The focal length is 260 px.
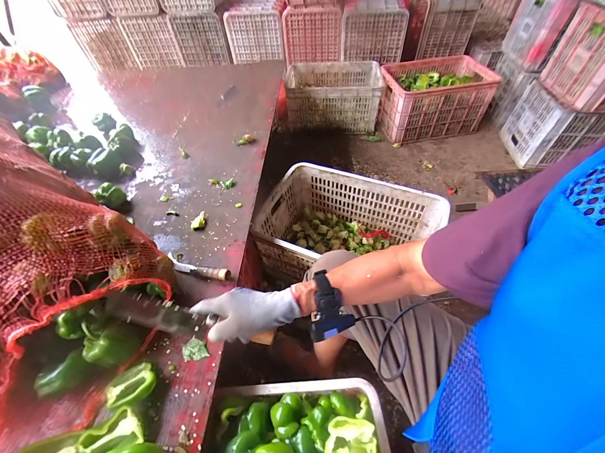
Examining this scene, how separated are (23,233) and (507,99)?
1.889 metres

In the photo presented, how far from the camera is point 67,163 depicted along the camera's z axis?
2.854ft

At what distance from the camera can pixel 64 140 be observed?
0.908m

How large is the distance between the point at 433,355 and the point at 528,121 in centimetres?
132.3

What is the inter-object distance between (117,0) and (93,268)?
6.520 ft

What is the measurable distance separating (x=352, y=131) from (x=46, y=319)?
4.717ft

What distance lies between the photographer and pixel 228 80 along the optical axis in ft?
4.063

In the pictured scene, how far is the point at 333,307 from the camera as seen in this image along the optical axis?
38.6 cm

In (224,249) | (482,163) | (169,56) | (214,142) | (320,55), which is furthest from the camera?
(169,56)

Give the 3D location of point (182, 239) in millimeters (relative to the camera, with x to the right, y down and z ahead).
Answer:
(-311, 33, 679)

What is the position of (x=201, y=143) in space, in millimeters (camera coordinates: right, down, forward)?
(-368, -303, 955)

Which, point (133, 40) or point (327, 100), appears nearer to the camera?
point (327, 100)

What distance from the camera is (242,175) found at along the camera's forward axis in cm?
81.3

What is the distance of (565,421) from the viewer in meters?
0.153

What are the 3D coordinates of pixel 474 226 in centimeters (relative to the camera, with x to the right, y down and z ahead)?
(18.0, 0.0, 27.5)

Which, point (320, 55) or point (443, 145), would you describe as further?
point (320, 55)

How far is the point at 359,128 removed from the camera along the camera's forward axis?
57.41 inches

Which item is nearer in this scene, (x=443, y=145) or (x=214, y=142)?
(x=214, y=142)

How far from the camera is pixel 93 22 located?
1.673 metres

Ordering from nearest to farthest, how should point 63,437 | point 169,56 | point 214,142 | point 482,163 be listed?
point 63,437
point 214,142
point 482,163
point 169,56

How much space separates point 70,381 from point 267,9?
184.4 cm

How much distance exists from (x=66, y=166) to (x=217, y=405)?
91.3 centimetres

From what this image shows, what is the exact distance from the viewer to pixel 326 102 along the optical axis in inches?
53.61
